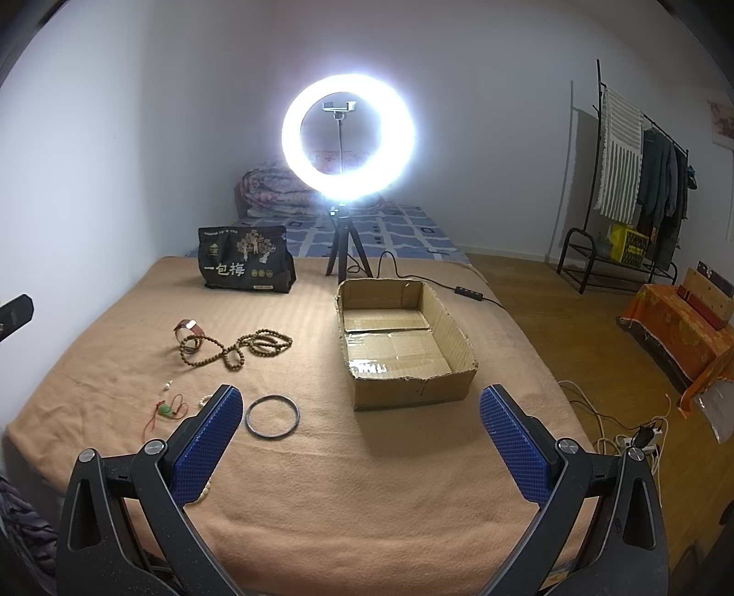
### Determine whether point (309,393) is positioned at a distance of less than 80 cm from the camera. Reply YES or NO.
YES

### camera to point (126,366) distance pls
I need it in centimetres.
About 36.4 cm

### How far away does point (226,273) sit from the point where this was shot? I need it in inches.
About 23.9 in

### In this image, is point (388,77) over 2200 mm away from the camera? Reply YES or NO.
NO

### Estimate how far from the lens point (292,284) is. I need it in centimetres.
About 65.0 cm

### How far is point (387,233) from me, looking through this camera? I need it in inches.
About 44.1 in

